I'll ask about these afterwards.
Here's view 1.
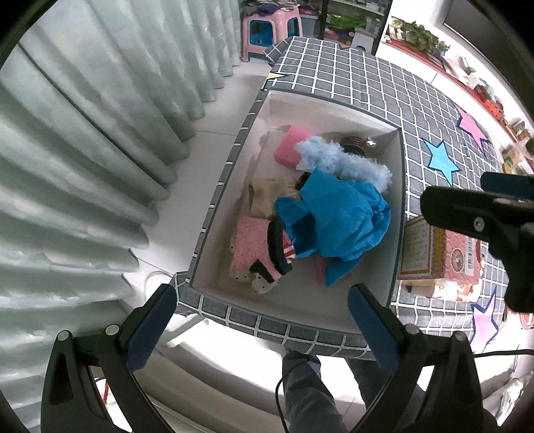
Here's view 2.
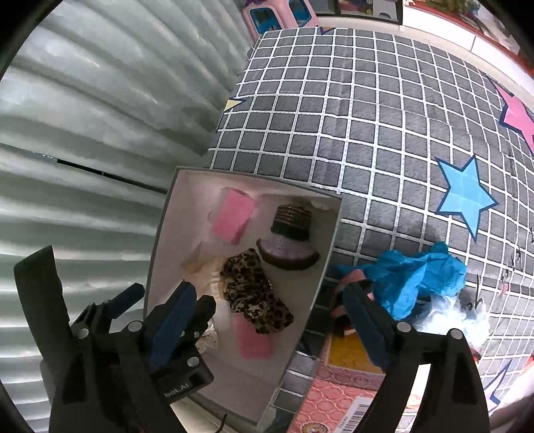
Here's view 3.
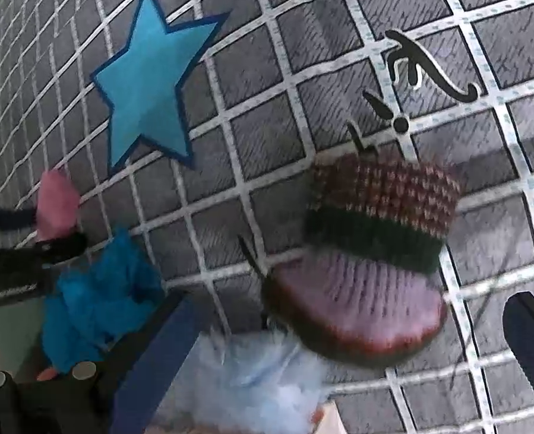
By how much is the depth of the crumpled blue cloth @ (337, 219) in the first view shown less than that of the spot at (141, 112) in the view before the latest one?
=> 14.8 in
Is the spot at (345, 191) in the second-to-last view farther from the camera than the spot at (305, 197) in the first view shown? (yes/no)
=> yes
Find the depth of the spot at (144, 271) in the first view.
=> 32.0 in
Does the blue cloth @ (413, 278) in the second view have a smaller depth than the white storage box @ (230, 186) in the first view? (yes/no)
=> yes
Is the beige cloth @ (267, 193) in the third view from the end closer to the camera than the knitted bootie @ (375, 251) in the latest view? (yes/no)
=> no
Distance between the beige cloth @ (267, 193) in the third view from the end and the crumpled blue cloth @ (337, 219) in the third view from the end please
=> 3.8 in
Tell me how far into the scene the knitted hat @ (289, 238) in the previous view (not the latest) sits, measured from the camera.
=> 8.7 in
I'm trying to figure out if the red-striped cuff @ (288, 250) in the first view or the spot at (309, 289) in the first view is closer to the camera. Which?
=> the red-striped cuff @ (288, 250) in the first view
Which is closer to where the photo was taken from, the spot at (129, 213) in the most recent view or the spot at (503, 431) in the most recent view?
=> the spot at (503, 431) in the most recent view
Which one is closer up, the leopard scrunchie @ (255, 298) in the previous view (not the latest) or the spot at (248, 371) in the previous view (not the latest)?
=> the leopard scrunchie @ (255, 298) in the previous view (not the latest)
